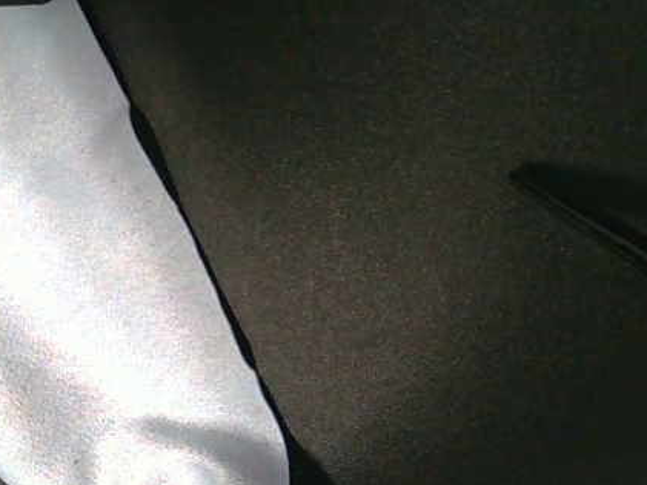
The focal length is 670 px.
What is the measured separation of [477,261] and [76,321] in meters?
0.068

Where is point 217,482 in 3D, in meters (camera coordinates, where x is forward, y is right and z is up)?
(0.107, -0.018, -0.040)

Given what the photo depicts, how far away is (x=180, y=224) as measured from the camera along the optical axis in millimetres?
105

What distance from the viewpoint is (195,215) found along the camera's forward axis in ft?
0.343

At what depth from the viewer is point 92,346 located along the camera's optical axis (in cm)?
11.3

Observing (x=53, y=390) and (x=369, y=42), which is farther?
(x=53, y=390)

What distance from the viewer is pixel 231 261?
0.105m

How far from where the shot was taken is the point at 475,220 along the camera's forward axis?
91 mm

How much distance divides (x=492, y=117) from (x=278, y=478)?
0.214 ft

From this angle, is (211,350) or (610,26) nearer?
(610,26)

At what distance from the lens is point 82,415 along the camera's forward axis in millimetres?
117

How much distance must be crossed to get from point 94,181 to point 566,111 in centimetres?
7.0

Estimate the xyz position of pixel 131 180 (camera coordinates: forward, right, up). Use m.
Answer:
(0.105, -0.031, 0.010)

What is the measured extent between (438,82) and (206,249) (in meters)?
0.043

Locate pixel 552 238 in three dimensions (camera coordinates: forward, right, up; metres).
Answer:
(0.088, 0.028, 0.000)

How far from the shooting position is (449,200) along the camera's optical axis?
0.299 ft

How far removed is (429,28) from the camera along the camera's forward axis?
8.7 centimetres

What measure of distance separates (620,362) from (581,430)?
0.011 metres

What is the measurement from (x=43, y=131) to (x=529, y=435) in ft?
0.289

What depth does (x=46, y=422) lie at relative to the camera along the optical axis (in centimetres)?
11.9

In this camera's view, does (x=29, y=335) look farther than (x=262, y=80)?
Yes
